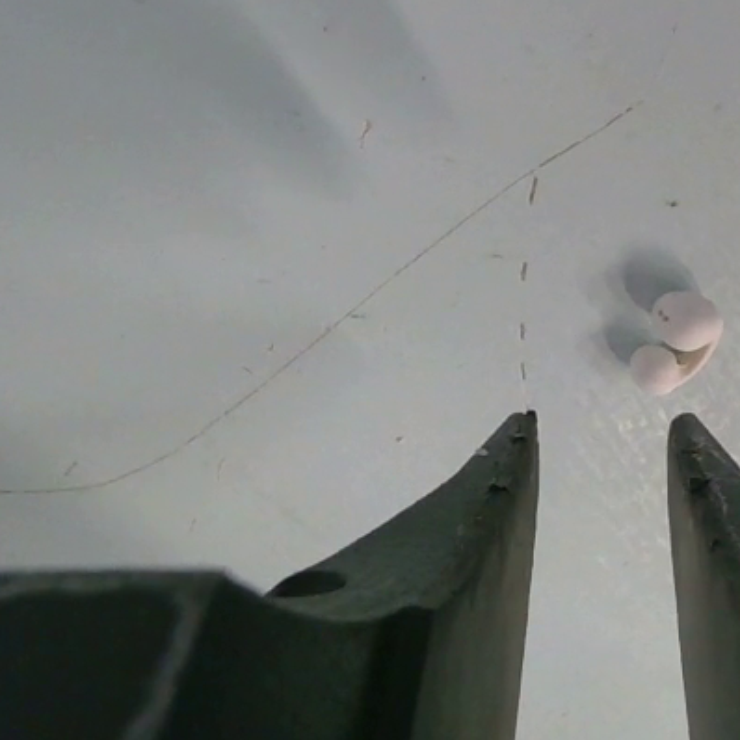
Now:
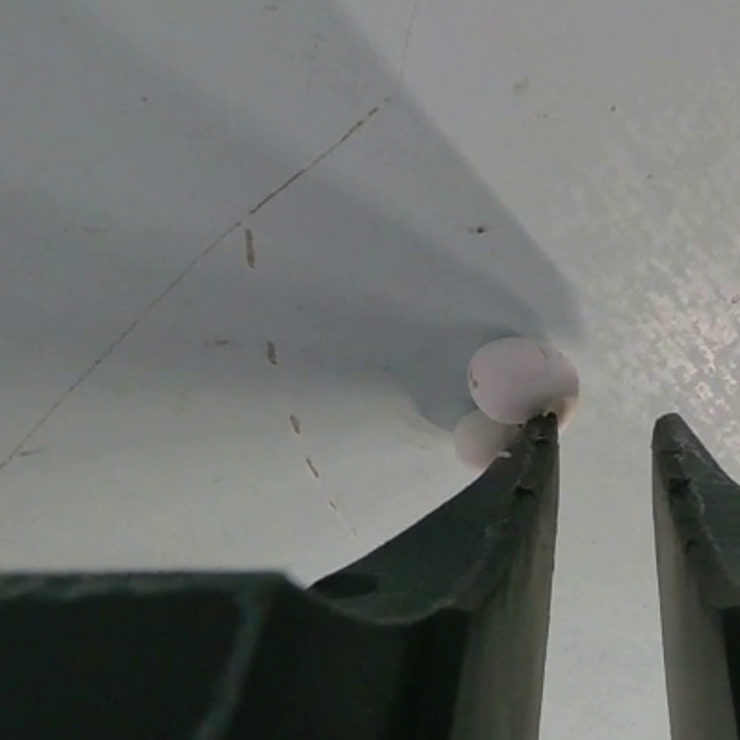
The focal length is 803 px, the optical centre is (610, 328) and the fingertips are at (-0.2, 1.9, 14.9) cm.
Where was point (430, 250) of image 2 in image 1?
[641, 213]
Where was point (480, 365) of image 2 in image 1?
[665, 306]
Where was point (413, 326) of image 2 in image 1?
[619, 268]
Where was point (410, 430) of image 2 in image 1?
[597, 353]
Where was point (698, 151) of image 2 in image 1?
out of view
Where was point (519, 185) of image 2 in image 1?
[704, 175]
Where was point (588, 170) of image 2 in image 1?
out of view
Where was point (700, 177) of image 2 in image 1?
out of view
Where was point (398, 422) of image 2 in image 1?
[591, 345]
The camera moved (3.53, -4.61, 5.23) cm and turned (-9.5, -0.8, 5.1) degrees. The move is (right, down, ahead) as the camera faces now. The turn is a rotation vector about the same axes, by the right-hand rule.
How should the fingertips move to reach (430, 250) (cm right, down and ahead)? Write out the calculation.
Match in image 1: (641, 213)
Lens distortion: small
With the camera's turn undone = (641, 213) rotated by (9.5, 0.8, -5.1) degrees = (637, 70)
Parallax in x = 637 − 430 = 207 px
Pixels from centre = 637 − 610 = 27 px
Depth = (focal length × move right − pixels from centre × move ahead) ÷ parallax = (803 × 3.53 − 27 × 5.23) ÷ 207 = (2834.59 − 141.21) ÷ 207 = 2693.38 ÷ 207 = 13.0 cm
Right of the camera = (x − centre x) × depth ÷ focal length = (430 − 610) × 13.0 ÷ 803 = -2.9 cm
Down from the camera = (y − centre y) × depth ÷ focal length = (250 − 328) × 13.0 ÷ 803 = -1.3 cm
Offset = (right, down, depth) − fingertips = (-2.9, -1.3, 13.0) − (-0.2, 1.9, 14.9) = (-2.7, -3.2, -1.9) cm
Would the fingertips close on that exact spot? no
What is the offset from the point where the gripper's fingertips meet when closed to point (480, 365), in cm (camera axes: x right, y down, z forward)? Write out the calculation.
Match in image 1: (665, 306)
Lens distortion: small
With the camera's turn undone = (665, 306) rotated by (9.5, 0.8, -5.1) degrees = (669, 166)
Parallax in y = 166 − 365 = -199 px
Pixels from centre = 166 − 328 = -162 px
Depth = (focal length × move down − pixels from centre × move ahead) ÷ parallax = (803 × (-4.61) − (-162) × 5.23) ÷ (-199) = (-3701.83 − (-847.26)) ÷ (-199) = -2854.57 ÷ (-199) = 14.3 cm
Right of the camera = (x − centre x) × depth ÷ focal length = (480 − 610) × 14.3 ÷ 803 = -2.3 cm
Down from the camera = (y − centre y) × depth ÷ focal length = (365 − 328) × 14.3 ÷ 803 = 0.7 cm
Offset = (right, down, depth) − fingertips = (-2.3, 0.7, 14.3) − (-0.2, 1.9, 14.9) = (-2.1, -1.2, -0.6) cm
Would the fingertips close on that exact spot? maybe
